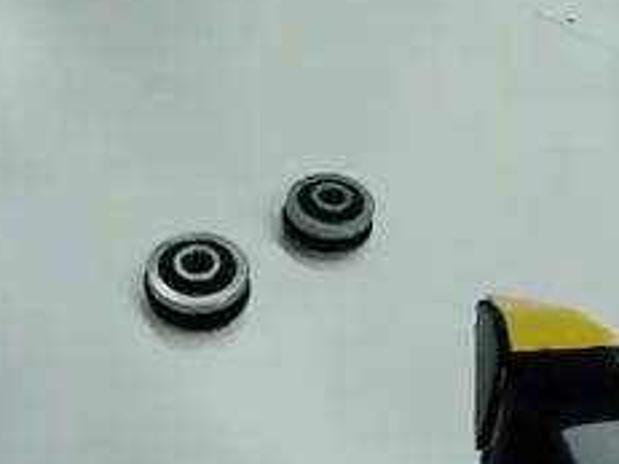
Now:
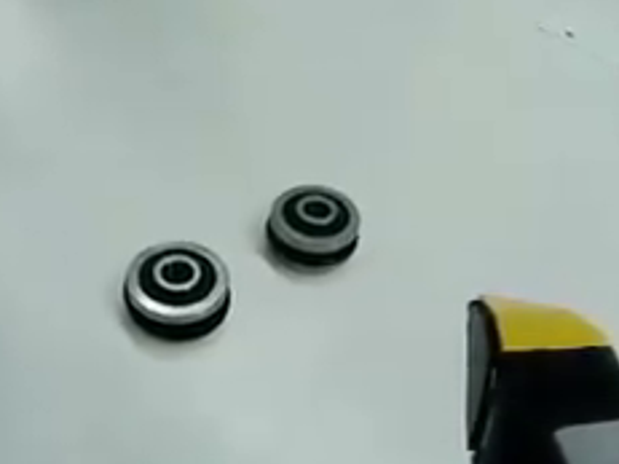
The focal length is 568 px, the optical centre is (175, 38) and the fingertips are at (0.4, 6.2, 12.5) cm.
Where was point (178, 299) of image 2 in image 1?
[198, 288]
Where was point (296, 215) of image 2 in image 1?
[311, 202]
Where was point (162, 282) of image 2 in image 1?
[182, 273]
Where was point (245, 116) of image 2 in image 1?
[253, 108]
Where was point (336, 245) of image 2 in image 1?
[351, 231]
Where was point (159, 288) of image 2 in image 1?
[179, 278]
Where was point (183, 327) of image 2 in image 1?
[204, 316]
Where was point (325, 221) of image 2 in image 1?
[340, 207]
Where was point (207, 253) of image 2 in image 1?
[226, 242]
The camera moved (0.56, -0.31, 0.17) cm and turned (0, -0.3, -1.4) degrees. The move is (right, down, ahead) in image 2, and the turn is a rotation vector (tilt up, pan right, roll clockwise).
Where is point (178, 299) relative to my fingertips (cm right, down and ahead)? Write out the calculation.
Match in image 1: (198, 288)
Lens distortion: too large to triangulate
Estimated depth ≈ 20.6 cm
Right of the camera ≈ 0.1 cm
Down from the camera ≈ 10.2 cm
From the fingertips = (right, down, depth) − fingertips = (0.1, 10.2, 20.6) − (0.4, 6.2, 12.5) = (-0.3, 4.0, 8.1) cm
Between the fingers? no
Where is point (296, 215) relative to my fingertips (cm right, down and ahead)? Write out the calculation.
Match in image 1: (311, 202)
Lens distortion: too large to triangulate
Estimated depth ≈ 24.8 cm
Right of the camera ≈ 5.5 cm
Down from the camera ≈ 8.2 cm
From the fingertips = (right, down, depth) − fingertips = (5.5, 8.2, 24.8) − (0.4, 6.2, 12.5) = (5.1, 2.0, 12.3) cm
Between the fingers? no
